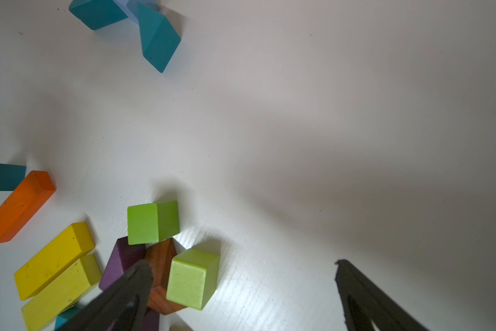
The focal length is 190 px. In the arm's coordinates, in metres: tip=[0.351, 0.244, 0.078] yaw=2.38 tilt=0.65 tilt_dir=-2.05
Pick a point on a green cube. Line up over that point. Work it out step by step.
Green cube: at (191, 286)
Going straight down, the gripper lands at: (255, 242)
Gap right in the image ~ -0.044 m
Gap up in the image ~ -0.027 m
Image right, in the arm's axes = (cos(yaw), sin(yaw)) = (cos(2.38), sin(2.38)) = (-0.724, 0.690)
Image up, in the arm's axes = (-sin(yaw), cos(yaw)) = (-0.690, -0.724)
Move = gap right * image right + gap up * image up = -0.044 * (-0.724, 0.690) + (-0.027) * (-0.690, -0.724) = (0.050, -0.011) m
Goal = tip + move = (0.351, 0.244) + (0.050, -0.011) = (0.401, 0.233) m
Distance to move = sqrt(0.050**2 + (-0.011)**2) = 0.051 m
Lined up before moving (within 0.02 m)? 0.051 >= 0.02, so no
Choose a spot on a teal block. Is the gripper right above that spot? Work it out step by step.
Teal block: at (160, 38)
Going straight down, the gripper lands at: (255, 242)
Gap right in the image ~ -0.090 m
Gap up in the image ~ 0.180 m
Image right, in the arm's axes = (cos(yaw), sin(yaw)) = (cos(2.38), sin(2.38)) = (-0.724, 0.690)
Image up, in the arm's axes = (-sin(yaw), cos(yaw)) = (-0.690, -0.724)
Move = gap right * image right + gap up * image up = -0.090 * (-0.724, 0.690) + 0.180 * (-0.690, -0.724) = (-0.059, -0.192) m
Goal = tip + move = (0.351, 0.244) + (-0.059, -0.192) = (0.292, 0.052) m
Distance to move = sqrt((-0.059)**2 + (-0.192)**2) = 0.201 m
Lined up (within 0.02 m)? 0.201 >= 0.02, so no
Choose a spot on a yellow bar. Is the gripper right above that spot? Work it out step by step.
Yellow bar: at (62, 292)
Going straight down, the gripper lands at: (255, 242)
Gap right in the image ~ -0.190 m
Gap up in the image ~ -0.053 m
Image right, in the arm's axes = (cos(yaw), sin(yaw)) = (cos(2.38), sin(2.38)) = (-0.724, 0.690)
Image up, in the arm's axes = (-sin(yaw), cos(yaw)) = (-0.690, -0.724)
Move = gap right * image right + gap up * image up = -0.190 * (-0.724, 0.690) + (-0.053) * (-0.690, -0.724) = (0.174, -0.093) m
Goal = tip + move = (0.351, 0.244) + (0.174, -0.093) = (0.525, 0.151) m
Distance to move = sqrt(0.174**2 + (-0.093)**2) = 0.197 m
Lined up (within 0.02 m)? 0.197 >= 0.02, so no
